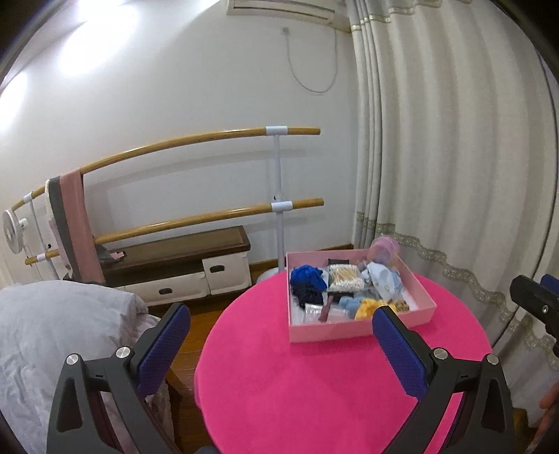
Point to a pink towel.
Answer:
[75, 224]

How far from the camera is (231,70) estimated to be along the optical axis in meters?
1.151

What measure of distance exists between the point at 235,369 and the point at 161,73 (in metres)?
1.660

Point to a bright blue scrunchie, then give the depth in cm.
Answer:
(307, 276), 49.1 cm

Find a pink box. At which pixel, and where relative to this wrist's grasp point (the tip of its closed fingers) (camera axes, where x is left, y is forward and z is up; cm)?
(328, 332), offset (-8.5, 22.9, -12.6)

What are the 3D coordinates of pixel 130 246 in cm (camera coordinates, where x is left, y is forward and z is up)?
(114.9, 141.9, -4.6)

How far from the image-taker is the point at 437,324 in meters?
0.356

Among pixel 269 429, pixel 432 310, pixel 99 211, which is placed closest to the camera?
pixel 269 429

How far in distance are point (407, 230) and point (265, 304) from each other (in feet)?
4.067

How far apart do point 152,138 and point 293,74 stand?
1093 mm

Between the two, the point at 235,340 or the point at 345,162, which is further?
the point at 345,162

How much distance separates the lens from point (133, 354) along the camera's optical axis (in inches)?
2.51

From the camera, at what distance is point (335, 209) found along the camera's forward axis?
6.184ft

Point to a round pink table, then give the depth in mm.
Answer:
[314,391], 281 mm

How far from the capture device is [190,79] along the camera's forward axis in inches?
43.01

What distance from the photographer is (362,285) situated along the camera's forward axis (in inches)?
17.20

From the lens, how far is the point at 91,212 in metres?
1.206

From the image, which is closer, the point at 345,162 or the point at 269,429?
the point at 269,429

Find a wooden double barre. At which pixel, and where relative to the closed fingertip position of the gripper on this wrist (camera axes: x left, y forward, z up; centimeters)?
[209, 139], offset (39.8, 98.5, 60.7)

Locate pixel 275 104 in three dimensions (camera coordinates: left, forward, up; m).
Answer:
(0.035, 1.356, 0.966)

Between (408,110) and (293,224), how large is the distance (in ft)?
4.076

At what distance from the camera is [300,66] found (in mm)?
1261

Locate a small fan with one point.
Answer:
(12, 232)
